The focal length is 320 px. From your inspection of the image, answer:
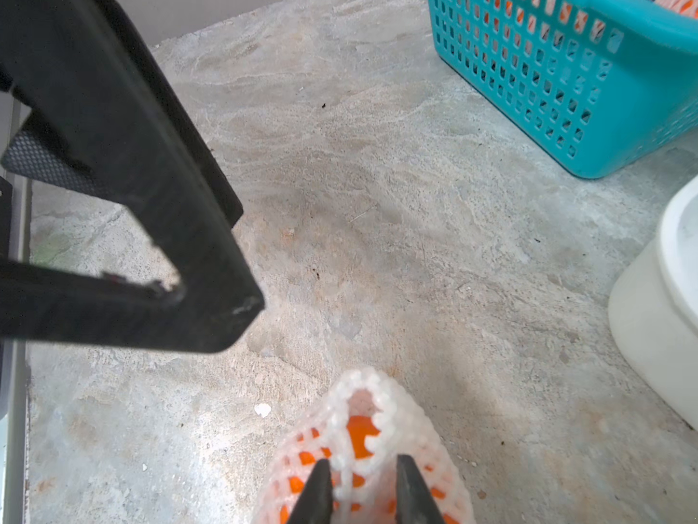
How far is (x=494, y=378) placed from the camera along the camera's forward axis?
0.563 feet

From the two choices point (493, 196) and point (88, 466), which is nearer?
point (88, 466)

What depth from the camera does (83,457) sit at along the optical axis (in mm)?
178

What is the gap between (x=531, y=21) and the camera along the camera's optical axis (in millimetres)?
194

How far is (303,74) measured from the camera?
1.114ft

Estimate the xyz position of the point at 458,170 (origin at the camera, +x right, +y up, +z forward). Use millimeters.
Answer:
(84, 64, 248)

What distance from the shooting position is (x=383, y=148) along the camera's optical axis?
27.2 cm

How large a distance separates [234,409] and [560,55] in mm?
260

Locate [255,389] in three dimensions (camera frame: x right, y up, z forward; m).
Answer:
(-0.054, -0.069, 0.186)

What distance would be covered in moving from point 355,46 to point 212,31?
18.3 cm

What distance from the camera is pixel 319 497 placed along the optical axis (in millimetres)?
74

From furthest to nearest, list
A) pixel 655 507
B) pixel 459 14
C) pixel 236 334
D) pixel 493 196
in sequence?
pixel 459 14 > pixel 493 196 > pixel 655 507 > pixel 236 334

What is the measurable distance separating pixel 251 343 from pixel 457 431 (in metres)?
0.128

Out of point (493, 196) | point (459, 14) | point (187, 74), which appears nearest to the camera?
point (493, 196)

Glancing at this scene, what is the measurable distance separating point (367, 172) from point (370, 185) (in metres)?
0.013

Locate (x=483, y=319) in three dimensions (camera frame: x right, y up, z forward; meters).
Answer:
(0.080, -0.033, 0.189)

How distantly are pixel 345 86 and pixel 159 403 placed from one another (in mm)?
285

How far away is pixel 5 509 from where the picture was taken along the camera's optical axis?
0.168m

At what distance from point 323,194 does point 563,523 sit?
0.755ft

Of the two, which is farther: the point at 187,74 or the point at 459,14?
the point at 187,74

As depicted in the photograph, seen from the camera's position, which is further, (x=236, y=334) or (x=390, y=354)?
(x=390, y=354)

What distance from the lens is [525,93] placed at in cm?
22.9

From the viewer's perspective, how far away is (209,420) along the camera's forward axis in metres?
0.180
